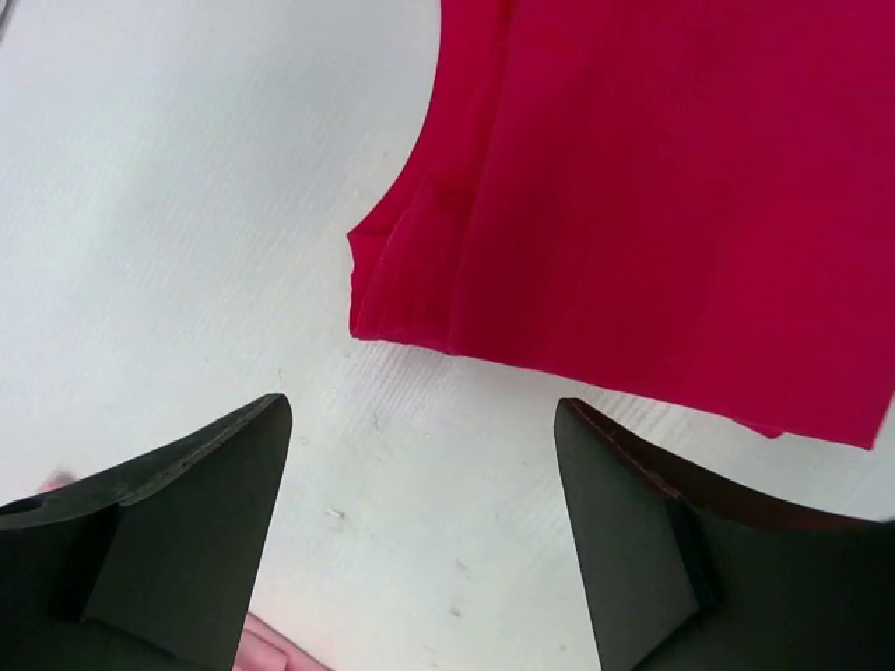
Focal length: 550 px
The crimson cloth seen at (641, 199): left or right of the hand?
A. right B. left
A.
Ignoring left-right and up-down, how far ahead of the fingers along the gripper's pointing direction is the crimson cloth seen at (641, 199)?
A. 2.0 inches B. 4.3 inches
B.
